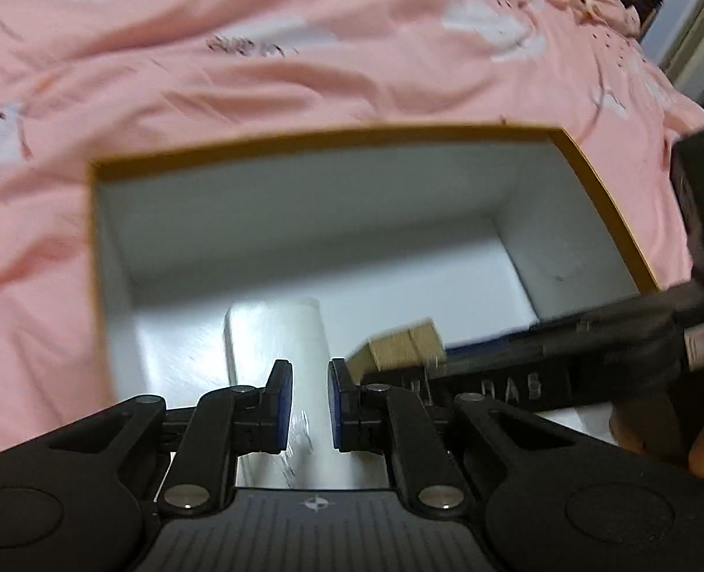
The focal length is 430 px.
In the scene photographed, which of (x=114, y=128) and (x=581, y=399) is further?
(x=114, y=128)

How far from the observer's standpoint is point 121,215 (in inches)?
7.60

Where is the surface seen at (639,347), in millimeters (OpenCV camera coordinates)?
(84, 19, 105)

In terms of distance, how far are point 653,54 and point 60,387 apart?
3685 millimetres

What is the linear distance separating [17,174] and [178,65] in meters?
0.179

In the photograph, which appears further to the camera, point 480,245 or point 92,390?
point 480,245

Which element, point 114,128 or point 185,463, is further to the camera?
point 114,128

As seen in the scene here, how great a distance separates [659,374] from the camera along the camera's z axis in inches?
4.02

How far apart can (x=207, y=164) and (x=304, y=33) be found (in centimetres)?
30.5

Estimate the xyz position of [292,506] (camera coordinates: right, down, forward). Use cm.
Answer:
(-0.8, 3.3, 5.8)

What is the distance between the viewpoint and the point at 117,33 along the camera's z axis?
0.316 m

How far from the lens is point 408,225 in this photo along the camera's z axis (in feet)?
1.051

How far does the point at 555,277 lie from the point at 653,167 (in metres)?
0.236

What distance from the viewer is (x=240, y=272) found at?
274 mm

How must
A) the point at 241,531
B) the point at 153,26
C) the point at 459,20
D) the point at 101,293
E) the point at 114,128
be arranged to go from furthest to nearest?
the point at 459,20 → the point at 153,26 → the point at 114,128 → the point at 101,293 → the point at 241,531

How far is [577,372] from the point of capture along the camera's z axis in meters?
0.116

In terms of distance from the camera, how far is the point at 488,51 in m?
0.507

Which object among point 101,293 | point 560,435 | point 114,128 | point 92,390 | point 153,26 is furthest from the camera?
point 153,26

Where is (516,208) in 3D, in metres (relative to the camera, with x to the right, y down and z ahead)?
(0.133, -0.061, 0.328)

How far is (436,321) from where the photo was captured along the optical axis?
0.986 feet

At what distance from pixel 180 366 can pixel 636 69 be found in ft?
3.387

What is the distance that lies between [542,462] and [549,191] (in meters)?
0.270

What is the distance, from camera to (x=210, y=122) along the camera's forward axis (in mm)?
312
